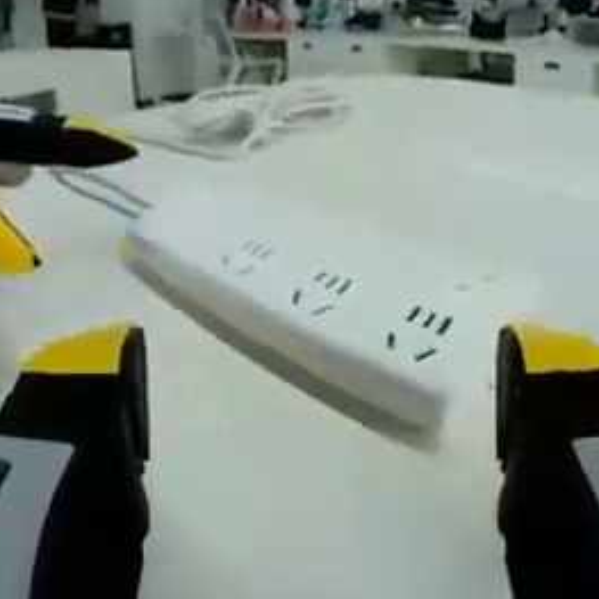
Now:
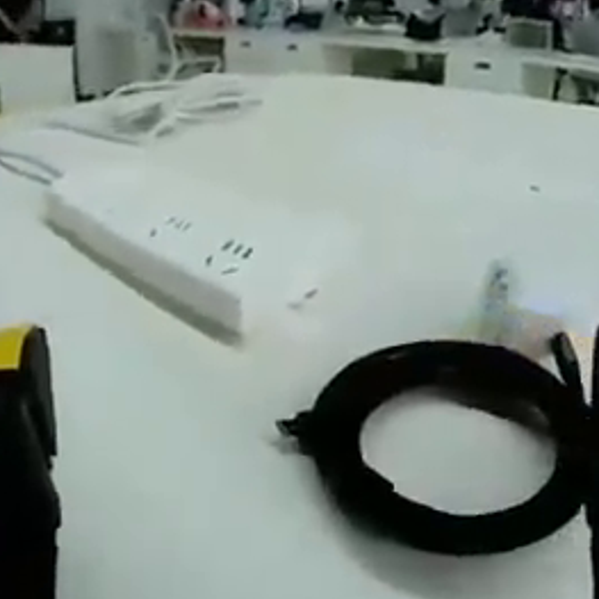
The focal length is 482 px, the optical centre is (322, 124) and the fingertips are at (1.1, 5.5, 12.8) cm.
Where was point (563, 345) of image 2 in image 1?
out of view
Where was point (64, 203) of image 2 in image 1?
[162, 247]
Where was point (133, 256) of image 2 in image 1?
[267, 325]
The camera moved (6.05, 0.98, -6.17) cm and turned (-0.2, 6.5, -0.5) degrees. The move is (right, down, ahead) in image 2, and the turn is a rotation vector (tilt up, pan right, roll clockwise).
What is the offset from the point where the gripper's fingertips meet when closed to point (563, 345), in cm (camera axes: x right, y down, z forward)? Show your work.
In image 1: out of view, so can't triangulate
Depth ≈ 15.7 cm
Right of the camera ≈ 9.4 cm
Down from the camera ≈ 8.6 cm
From the fingertips = (right, down, depth) - fingertips = (9.4, 8.6, 15.7) - (1.1, 5.5, 12.8) = (8.3, 3.1, 2.9) cm
Is that point where the fingertips would close? no
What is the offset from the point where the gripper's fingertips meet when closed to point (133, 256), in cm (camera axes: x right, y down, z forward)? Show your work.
In image 1: (267, 325)
Lens distortion: too large to triangulate
Depth ≈ 24.2 cm
Right of the camera ≈ -10.3 cm
Down from the camera ≈ 7.2 cm
From the fingertips = (right, down, depth) - fingertips = (-10.3, 7.2, 24.2) - (1.1, 5.5, 12.8) = (-11.4, 1.7, 11.4) cm
Is that point where the fingertips would close? no
